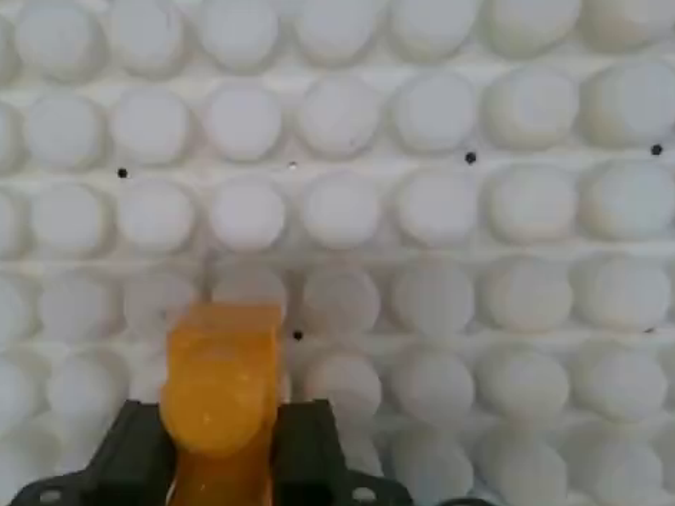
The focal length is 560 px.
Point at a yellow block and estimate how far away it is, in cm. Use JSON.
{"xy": [219, 426], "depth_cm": 12.0}
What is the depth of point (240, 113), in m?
0.184
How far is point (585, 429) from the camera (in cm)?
19.4
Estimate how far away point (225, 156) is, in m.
0.189
